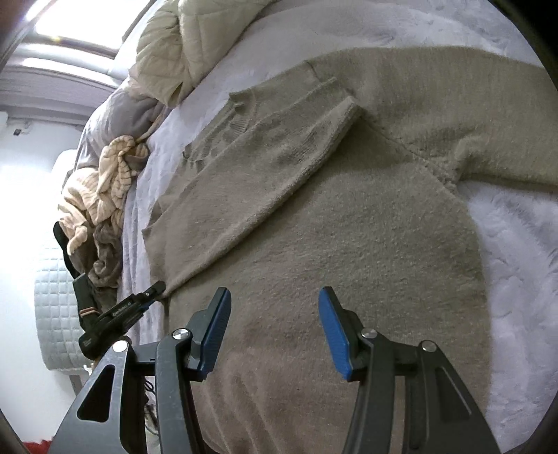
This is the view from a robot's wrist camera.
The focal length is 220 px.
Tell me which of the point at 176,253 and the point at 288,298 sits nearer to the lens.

The point at 288,298

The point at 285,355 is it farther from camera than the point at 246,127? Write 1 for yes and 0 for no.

0

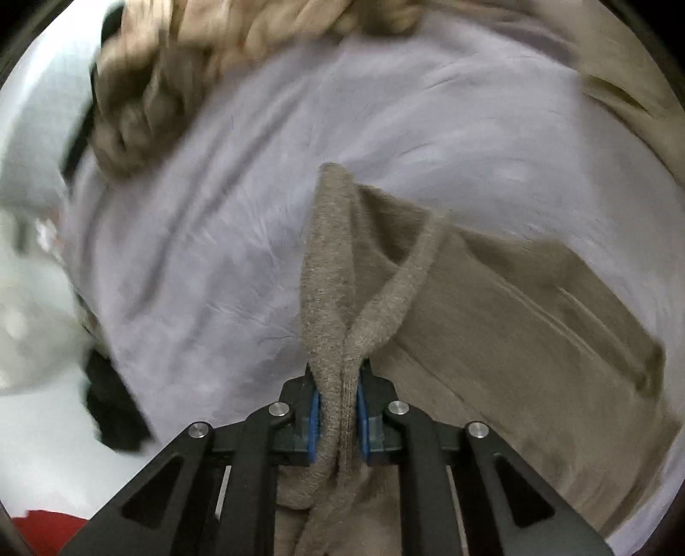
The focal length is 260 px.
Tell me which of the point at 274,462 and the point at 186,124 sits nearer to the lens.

The point at 274,462

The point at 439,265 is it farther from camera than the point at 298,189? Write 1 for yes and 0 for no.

0

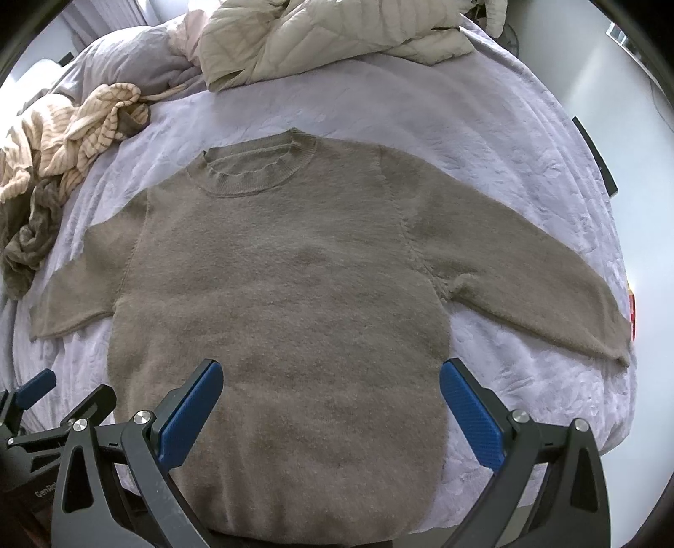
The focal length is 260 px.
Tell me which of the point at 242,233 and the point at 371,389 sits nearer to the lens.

The point at 371,389

